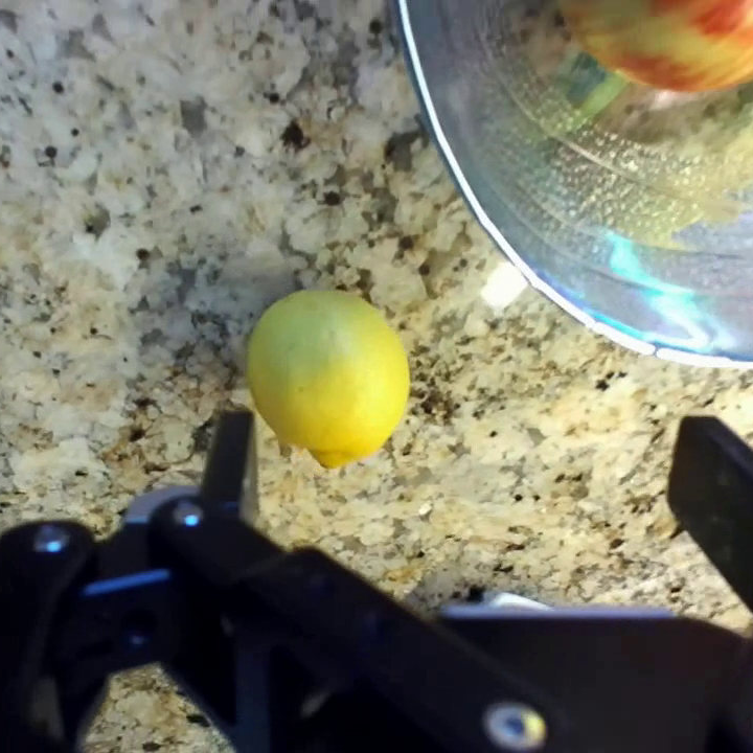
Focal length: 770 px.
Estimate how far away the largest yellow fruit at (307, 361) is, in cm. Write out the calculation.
Actual size ~ 6.2 cm
Endpoints: (254, 329), (401, 417)
Size in pixels = sqrt((401 - 254)**2 + (417 - 329)**2) = 171 px
Depth = focal length * actual size / size in pixels = 770 * 6.2 / 171 = 27.9 cm
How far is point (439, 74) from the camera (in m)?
0.188
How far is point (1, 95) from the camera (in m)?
0.255
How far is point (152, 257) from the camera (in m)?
0.297
